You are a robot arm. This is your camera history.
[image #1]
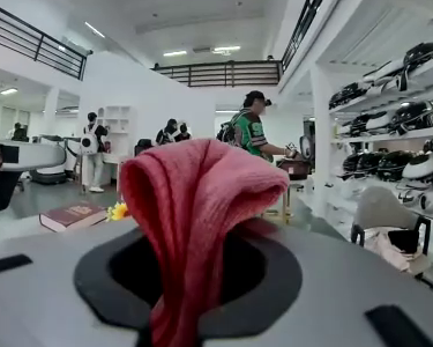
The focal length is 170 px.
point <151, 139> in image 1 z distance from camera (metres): 3.6
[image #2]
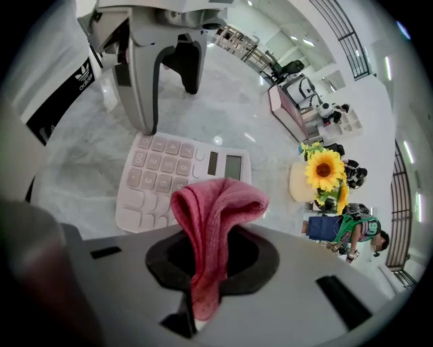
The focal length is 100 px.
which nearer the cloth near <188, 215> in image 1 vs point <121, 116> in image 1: cloth near <188, 215> in image 1
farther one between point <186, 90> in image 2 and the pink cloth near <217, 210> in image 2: point <186, 90> in image 2
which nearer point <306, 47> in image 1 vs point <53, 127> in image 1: point <306, 47> in image 1
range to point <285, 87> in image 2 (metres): 2.5
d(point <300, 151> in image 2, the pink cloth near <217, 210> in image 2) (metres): 0.3
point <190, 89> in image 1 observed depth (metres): 3.4
